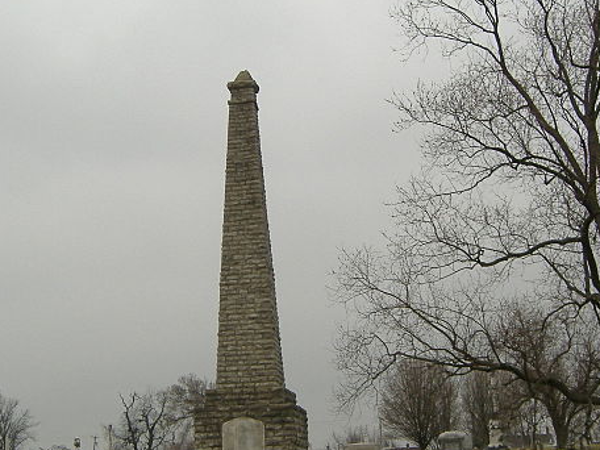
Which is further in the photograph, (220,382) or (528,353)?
(528,353)

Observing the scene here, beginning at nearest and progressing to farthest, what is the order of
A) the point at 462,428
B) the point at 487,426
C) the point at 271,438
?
the point at 271,438
the point at 487,426
the point at 462,428

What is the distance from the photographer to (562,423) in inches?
1742

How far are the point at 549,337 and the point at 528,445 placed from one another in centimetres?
2756

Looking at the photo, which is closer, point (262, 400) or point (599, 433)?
point (262, 400)

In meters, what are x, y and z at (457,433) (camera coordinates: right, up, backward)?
(7.18, -9.53, -44.89)

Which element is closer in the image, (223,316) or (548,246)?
(223,316)

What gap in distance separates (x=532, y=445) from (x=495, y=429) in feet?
16.0

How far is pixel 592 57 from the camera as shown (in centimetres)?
2676

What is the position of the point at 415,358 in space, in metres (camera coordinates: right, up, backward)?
(2.94, -3.42, -25.18)

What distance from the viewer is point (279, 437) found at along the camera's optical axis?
21.6 metres

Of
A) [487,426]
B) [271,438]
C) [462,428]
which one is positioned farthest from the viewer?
[462,428]

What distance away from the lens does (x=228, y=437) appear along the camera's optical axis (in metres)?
21.8

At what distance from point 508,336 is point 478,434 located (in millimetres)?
43333

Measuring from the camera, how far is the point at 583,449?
42381mm

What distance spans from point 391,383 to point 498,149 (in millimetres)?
37611

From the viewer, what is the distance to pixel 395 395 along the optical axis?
66.5 meters

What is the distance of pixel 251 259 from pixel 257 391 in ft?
9.85

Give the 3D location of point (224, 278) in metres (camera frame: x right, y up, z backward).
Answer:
(-1.74, -1.23, -22.64)

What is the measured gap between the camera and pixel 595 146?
26520 mm

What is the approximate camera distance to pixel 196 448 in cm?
2207

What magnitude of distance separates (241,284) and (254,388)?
93.6 inches

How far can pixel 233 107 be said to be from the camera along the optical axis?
78.6ft
